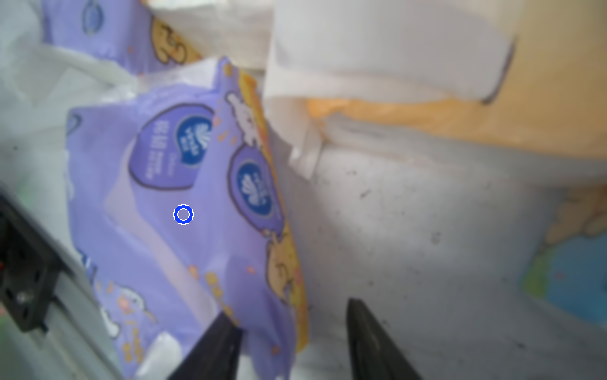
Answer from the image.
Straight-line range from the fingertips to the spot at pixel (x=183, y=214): sixty-two millimetres.
